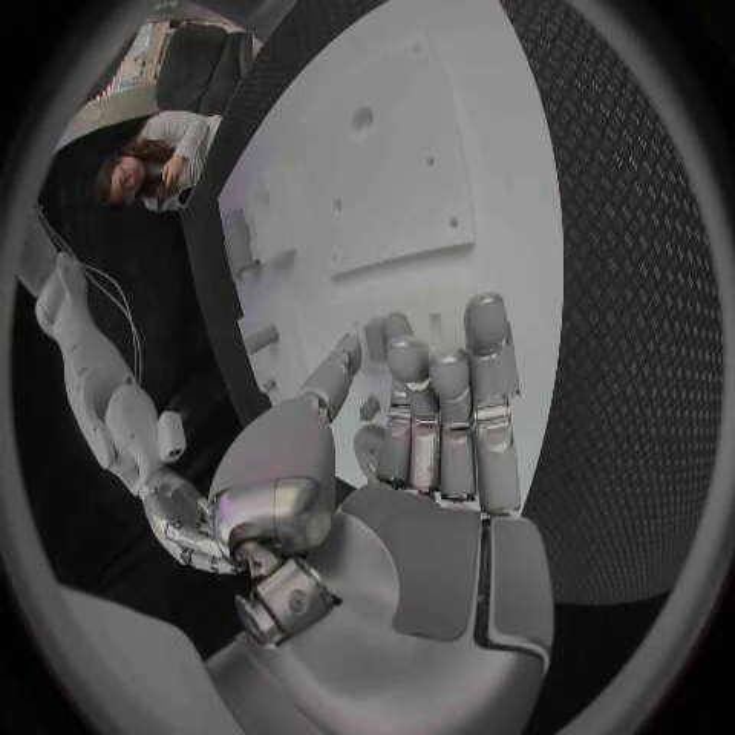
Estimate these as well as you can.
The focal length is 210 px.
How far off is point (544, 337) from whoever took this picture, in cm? 9.6
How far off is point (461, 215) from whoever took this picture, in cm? 9.4
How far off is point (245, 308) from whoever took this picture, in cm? 25.6
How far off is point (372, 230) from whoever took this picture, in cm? 12.4
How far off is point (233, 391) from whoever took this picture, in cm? 41.1
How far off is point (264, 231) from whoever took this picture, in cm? 17.4
